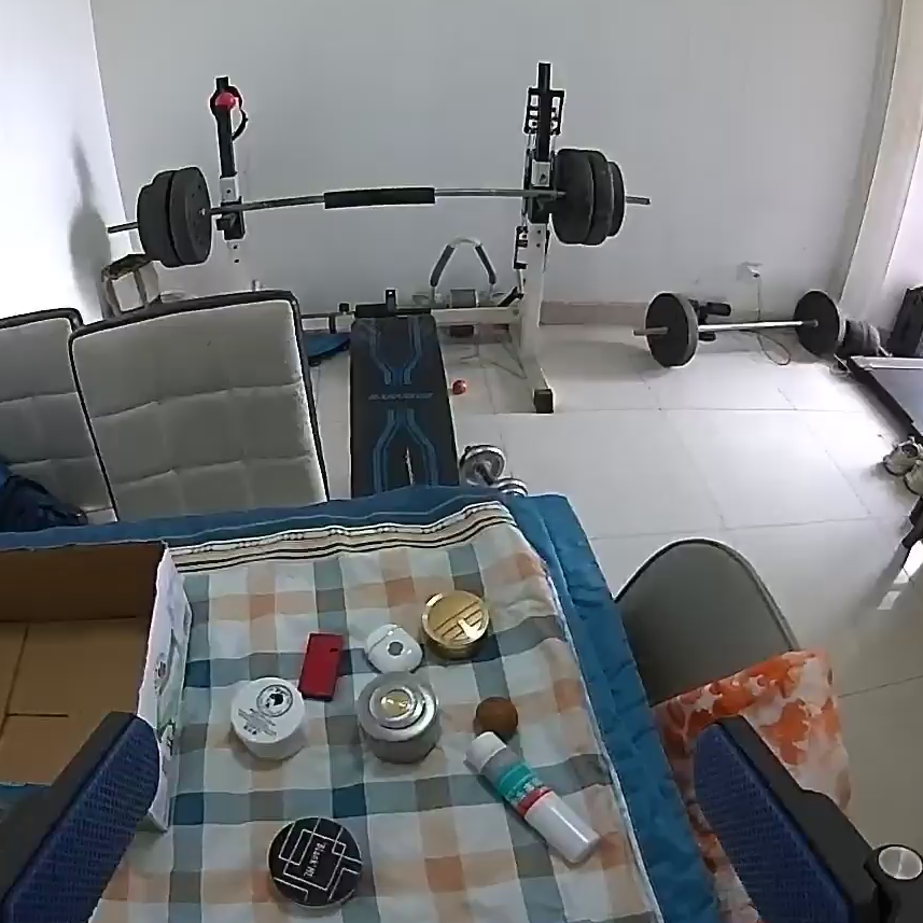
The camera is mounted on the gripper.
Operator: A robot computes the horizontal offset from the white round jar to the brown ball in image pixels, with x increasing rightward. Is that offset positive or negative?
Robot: Positive
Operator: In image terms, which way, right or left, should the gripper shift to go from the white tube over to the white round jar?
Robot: Left
